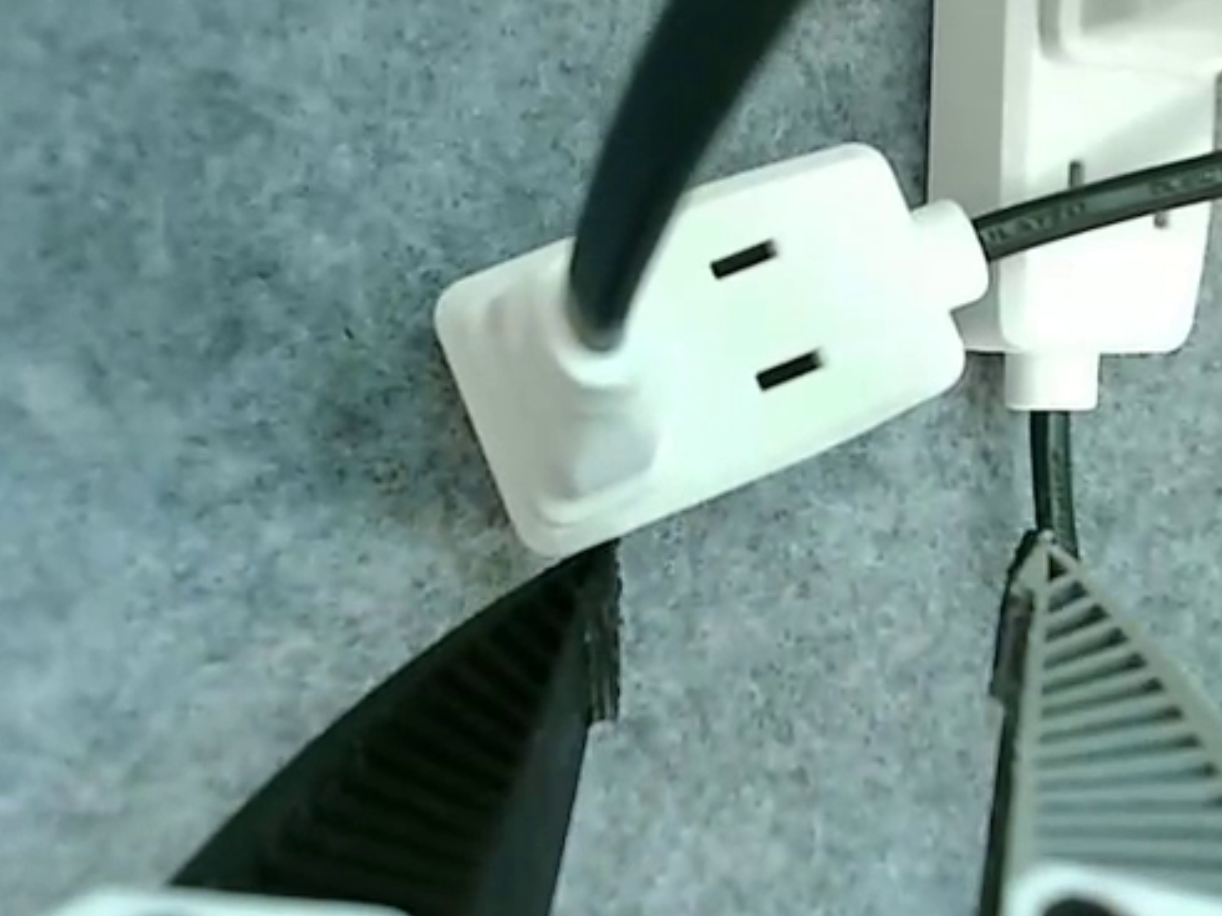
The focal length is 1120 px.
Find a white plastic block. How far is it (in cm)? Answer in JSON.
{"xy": [792, 324], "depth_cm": 11.4}
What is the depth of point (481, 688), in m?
0.100
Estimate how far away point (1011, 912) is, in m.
0.075
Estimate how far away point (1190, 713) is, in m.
0.095
